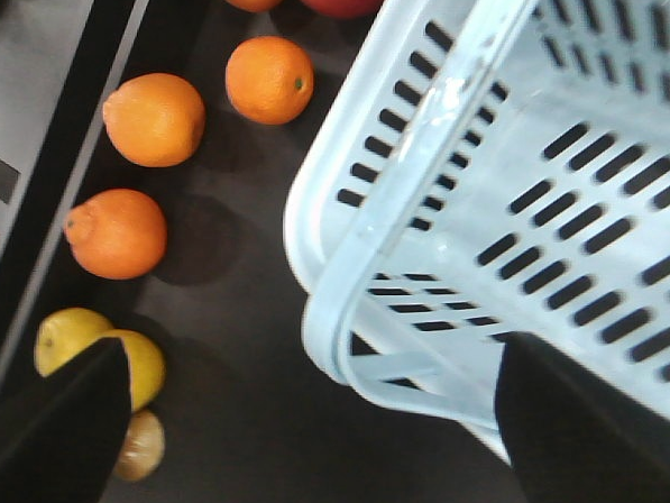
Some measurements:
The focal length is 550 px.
Q1. In this picture, how far from the camera is the surface at column 357, row 500? [millimetres] Format: JSON
A1. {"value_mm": 420}

Q2. Which lies at a shorter distance from the camera: the surface at column 389, row 500 or the surface at column 361, row 181? Format: JSON
A2. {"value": "surface at column 361, row 181"}

Q3. Could you estimate how far the surface at column 75, row 91 is from the camera? [millimetres] Format: JSON
A3. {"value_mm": 624}

Q4. Work out how far the surface at column 201, row 359 is from the camera's viewpoint. [millimetres] Format: JSON
A4. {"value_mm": 532}

Q5. Give the depth of the surface at column 588, row 113 relative to the camera. [millimetres] Format: JSON
A5. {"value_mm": 358}

Q6. At what distance from the camera does the surface at column 646, row 100 appear? [millimetres] Format: JSON
A6. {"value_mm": 321}

Q7. From the surface at column 646, row 100, how far is the surface at column 361, row 181? [millimetres] Format: JSON
A7. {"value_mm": 168}

